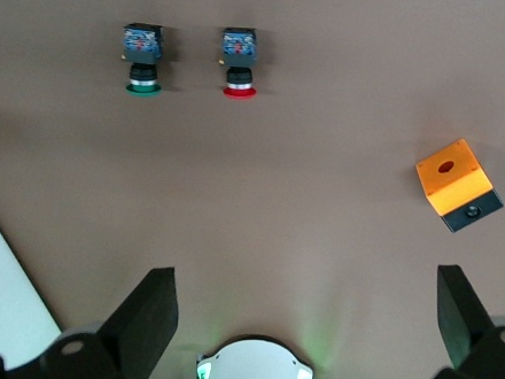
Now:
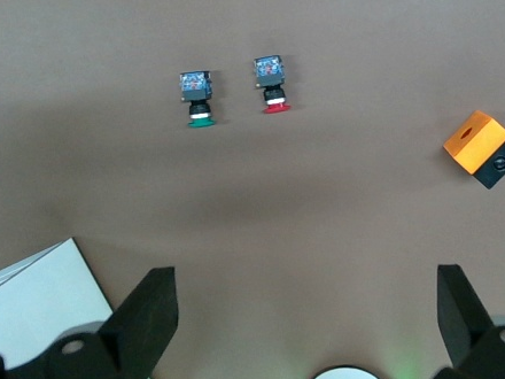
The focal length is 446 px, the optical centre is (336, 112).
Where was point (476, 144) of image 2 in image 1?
[455, 188]
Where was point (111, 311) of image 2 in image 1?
[14, 257]
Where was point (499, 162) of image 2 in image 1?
[472, 210]
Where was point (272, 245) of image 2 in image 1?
[207, 224]
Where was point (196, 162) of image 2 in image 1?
[132, 126]
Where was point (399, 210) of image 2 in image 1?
[351, 216]
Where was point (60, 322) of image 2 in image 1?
out of view
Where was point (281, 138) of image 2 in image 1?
[239, 121]
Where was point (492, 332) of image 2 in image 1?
on the gripper
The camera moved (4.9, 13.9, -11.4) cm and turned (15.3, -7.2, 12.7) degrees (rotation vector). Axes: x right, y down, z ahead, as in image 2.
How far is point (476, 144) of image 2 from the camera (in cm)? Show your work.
In image 1: (455, 188)
Lens distortion: small
Without the rotation = (455, 188) rotated by (-15.3, 7.2, -12.7) degrees = (560, 286)
Parallax in y = 286 - 144 = 142 px
Pixels from centre = 286 - 112 = 174 px
Depth = (focal length * move down - pixels from centre * move ahead) / parallax = (446 * 13.9 - 174 * (-11.4)) / 142 = (6199.4 - (-1983.6)) / 142 = 8183 / 142 = 57.6 cm
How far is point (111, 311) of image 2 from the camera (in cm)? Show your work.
In image 1: (14, 257)
Lens distortion: small
Without the rotation = (14, 257) rotated by (-15.3, 7.2, -12.7) degrees = (106, 456)
Parallax in y = 456 - 311 = 145 px
Pixels from centre = 456 - 112 = 344 px
Depth = (focal length * move down - pixels from centre * move ahead) / parallax = (446 * 13.9 - 344 * (-11.4)) / 145 = (6199.4 - (-3921.6)) / 145 = 10121 / 145 = 69.8 cm
